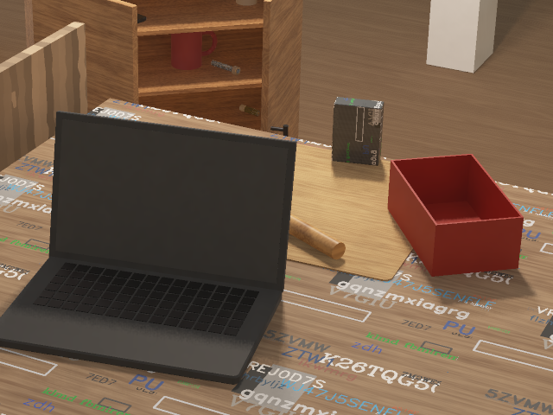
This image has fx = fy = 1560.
> Distance from the laptop at (159, 248) to the spot at (406, 389)? [m] Tell me briefly.
Straight-line distance, the spot at (406, 389) to the laptop at (159, 248): 0.40m.
> Distance from the bin at (454, 201) to the spot at (131, 365)? [m] Tell me briefly.
Straight-line distance, the spot at (131, 365) to the bin at (454, 201): 0.62m.
> Distance from the spot at (79, 194) to the box at (357, 130)? [m] Tell me briefly.
Straight-line distance, the box at (357, 130) to the spot at (79, 194): 0.50m.
> Distance from the spot at (362, 102) to the spot at (137, 245)? [m] Tell me briefly.
Straight-line distance, the spot at (137, 245) to the spot at (362, 102): 0.48m.
> Distance from the spot at (56, 147) to the spot at (328, 112)? [m] Tell me briefly.
Straight-line distance, the spot at (328, 112) to the spot at (56, 147): 2.25m.
> is the camera less than 3.5m away from the laptop at (159, 248)
Yes.
> Find the distance between the box at (357, 130) and the camera. [m] Answer in a sentence.
The box at (357, 130) has a depth from the camera of 2.33m.
> Need depth of the spot at (328, 112) from the camera. [m] Answer in a sentence.
The z-distance from the camera to the spot at (328, 112) is 4.22m.
